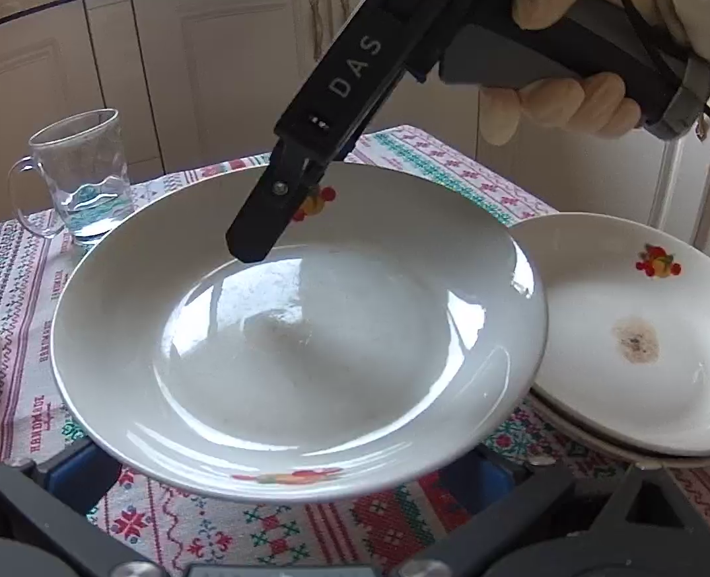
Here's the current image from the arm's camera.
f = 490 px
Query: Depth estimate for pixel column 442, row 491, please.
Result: 0.187 m.
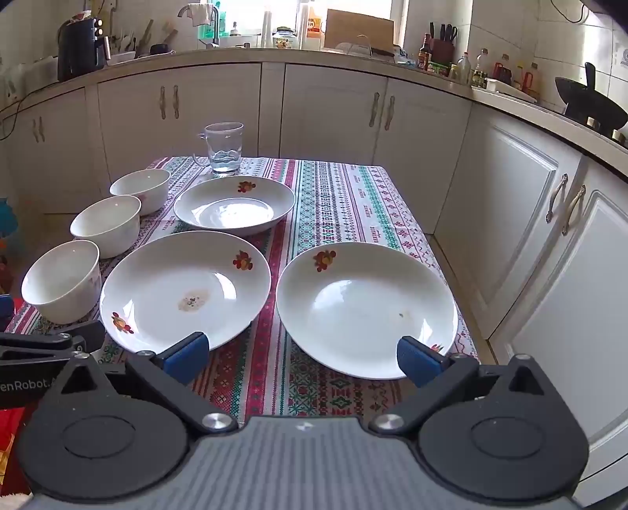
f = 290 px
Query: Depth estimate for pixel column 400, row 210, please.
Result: 0.489 m.
